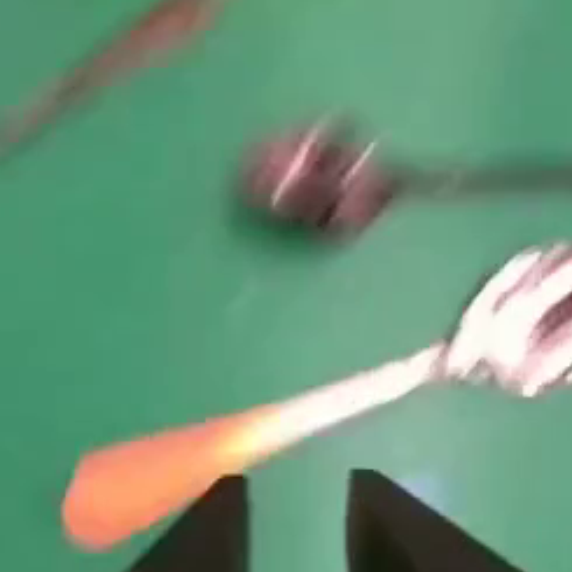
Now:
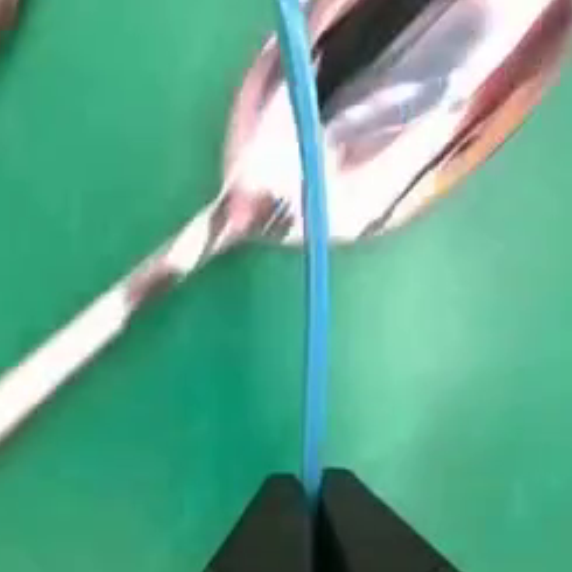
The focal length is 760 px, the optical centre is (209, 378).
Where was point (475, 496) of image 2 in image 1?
[535, 548]
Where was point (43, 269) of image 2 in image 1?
[341, 348]
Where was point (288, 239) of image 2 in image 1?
[477, 376]
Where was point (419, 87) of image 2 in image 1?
[569, 323]
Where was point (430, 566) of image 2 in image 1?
on the gripper
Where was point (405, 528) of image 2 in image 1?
on the gripper
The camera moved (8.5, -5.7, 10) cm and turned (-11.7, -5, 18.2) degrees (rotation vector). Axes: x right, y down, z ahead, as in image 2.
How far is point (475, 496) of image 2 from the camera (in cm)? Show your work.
Match in image 1: (535, 548)
Lens distortion: small
Without the rotation = (535, 548) rotated by (11.7, 5, -18.2) degrees = (626, 273)
Parallax in y = 273 - 496 = -223 px
Pixels from centre = 273 - 378 = -105 px
Depth = (focal length · move down - pixels from centre · move ahead) / parallax = (760 · (-5.7) - (-105) · 10) / (-223) = (-4332 - (-1050)) / (-223) = -3282 / (-223) = 14.7 cm
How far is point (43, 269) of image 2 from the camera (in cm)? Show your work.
Match in image 1: (341, 348)
Lens distortion: small
Without the rotation = (341, 348) rotated by (11.7, 5, -18.2) degrees = (373, 136)
Parallax in x = 373 - 43 = 330 px
Pixels from centre = 373 - 209 = 164 px
Depth = (focal length · move right - pixels from centre · move ahead) / parallax = (760 · 8.5 - 164 · 10) / 330 = (6460 - 1640) / 330 = 4820 / 330 = 14.6 cm
